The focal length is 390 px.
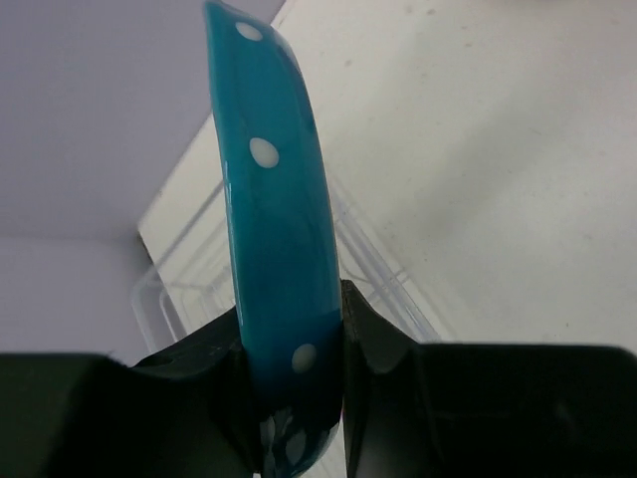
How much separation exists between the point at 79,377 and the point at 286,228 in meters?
0.063

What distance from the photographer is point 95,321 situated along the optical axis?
0.566 metres

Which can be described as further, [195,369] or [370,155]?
[370,155]

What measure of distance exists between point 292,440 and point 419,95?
0.398 meters

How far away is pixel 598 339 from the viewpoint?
32.1cm

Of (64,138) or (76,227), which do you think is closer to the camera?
(64,138)

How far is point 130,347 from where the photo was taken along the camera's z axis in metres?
0.575

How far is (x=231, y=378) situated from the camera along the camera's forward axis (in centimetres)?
7.4

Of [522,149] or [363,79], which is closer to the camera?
[522,149]

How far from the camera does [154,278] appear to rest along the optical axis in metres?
0.664

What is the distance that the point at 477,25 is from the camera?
0.388 metres

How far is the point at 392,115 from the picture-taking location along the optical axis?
17.12 inches

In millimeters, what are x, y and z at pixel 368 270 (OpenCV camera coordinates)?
(54, 29, 442)

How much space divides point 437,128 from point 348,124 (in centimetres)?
10.9

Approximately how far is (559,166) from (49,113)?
0.580 metres

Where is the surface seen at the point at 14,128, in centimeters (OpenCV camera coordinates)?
(-38.0, -14.3, 47.6)

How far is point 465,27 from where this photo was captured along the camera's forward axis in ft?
1.292

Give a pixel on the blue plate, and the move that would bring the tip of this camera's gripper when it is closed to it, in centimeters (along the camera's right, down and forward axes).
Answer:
(274,249), offset (-0.5, -1.5, -5.6)
